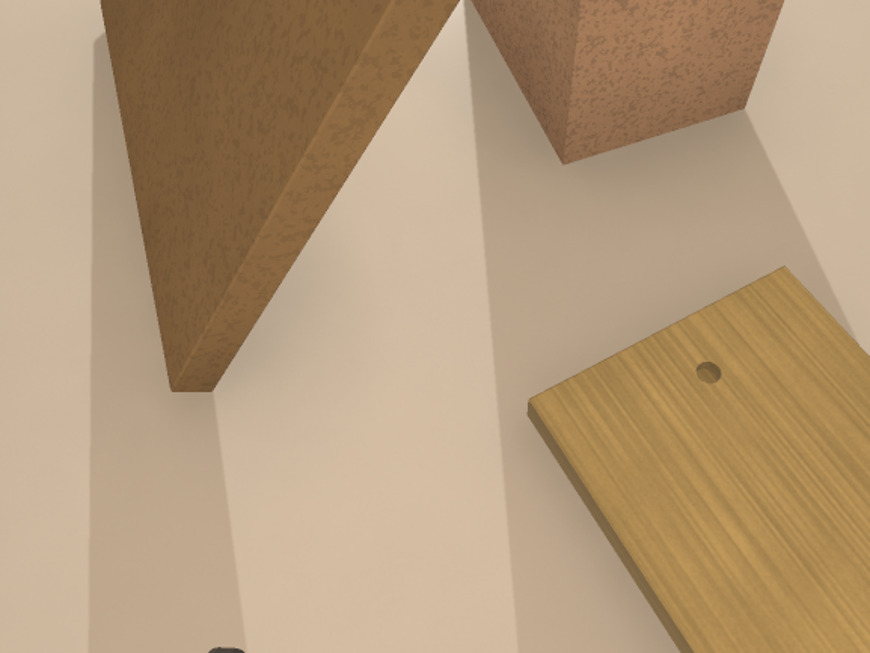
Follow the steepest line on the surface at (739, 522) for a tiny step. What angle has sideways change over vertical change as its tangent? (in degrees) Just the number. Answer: 90
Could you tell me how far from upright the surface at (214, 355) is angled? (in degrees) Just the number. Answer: 0
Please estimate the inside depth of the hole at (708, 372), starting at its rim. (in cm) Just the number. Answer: 0.4
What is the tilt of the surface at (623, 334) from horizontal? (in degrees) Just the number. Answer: 0
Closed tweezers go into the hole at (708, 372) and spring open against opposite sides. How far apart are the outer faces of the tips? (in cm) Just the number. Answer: 0.6
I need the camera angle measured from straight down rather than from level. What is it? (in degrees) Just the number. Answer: 30
